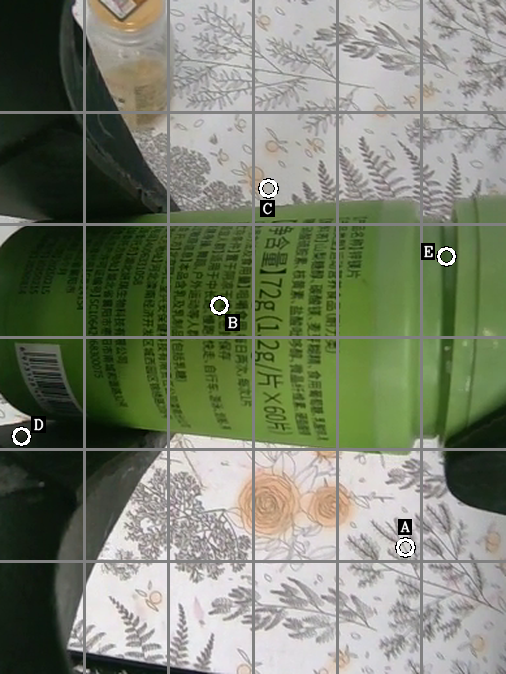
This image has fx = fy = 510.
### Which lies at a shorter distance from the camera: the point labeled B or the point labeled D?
the point labeled B

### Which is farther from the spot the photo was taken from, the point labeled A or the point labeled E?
the point labeled A

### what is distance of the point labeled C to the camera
around 0.353 m

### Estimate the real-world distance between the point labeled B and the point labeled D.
around 0.058 m

